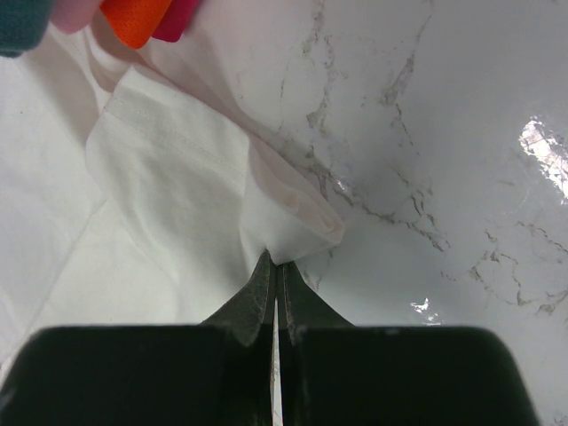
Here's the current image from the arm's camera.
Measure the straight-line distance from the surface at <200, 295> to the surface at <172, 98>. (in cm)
9.4
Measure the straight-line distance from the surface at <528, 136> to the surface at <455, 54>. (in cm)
3.2
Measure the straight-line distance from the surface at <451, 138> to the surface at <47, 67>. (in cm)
19.2
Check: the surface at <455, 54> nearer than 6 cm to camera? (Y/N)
N.
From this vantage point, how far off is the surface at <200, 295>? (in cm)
17.5
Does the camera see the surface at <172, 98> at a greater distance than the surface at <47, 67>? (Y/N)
N.
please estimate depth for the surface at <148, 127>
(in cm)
15.2
